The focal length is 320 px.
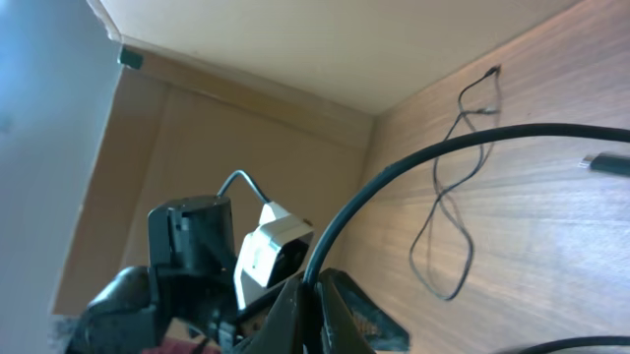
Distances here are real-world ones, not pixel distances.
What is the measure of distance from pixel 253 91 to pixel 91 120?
50.5cm

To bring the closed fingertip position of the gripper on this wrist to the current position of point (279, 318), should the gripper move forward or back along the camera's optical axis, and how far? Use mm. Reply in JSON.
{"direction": "back", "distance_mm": 27}

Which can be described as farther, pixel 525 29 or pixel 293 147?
pixel 293 147

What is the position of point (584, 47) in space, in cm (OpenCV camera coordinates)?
(32.0, -15.1, 37.1)

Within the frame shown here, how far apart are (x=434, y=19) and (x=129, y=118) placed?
81.4 centimetres

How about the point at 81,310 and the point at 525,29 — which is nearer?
the point at 525,29

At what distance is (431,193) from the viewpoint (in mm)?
591

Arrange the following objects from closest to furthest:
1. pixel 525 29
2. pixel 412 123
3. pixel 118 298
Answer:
pixel 118 298 < pixel 525 29 < pixel 412 123

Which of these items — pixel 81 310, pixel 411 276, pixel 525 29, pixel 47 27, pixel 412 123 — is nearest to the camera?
pixel 525 29

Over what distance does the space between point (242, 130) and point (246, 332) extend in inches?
30.79

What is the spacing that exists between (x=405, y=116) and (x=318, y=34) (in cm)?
30.5

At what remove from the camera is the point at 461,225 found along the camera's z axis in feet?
1.607

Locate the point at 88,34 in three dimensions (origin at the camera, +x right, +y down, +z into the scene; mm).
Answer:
(-696, -441, 983)

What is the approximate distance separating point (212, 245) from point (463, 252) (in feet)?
1.217

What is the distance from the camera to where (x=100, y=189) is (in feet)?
2.851

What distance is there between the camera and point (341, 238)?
100.0 cm

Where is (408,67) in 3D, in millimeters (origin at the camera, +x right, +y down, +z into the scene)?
(201, -228, 664)

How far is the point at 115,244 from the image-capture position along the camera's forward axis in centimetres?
86.6

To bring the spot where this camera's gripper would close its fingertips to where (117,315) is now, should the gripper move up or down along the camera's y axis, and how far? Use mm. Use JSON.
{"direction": "down", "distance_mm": 78}

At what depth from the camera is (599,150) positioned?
323 mm

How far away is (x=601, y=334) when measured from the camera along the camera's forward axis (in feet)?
0.918

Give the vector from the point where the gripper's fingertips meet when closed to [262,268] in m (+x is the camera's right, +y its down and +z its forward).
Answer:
(-0.033, 0.028, 0.122)

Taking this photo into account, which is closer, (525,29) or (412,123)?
(525,29)

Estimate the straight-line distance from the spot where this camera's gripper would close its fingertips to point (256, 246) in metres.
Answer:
0.128

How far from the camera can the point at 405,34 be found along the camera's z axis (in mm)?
556

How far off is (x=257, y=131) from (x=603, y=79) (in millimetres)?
774

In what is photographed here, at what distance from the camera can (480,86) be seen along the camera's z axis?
538mm
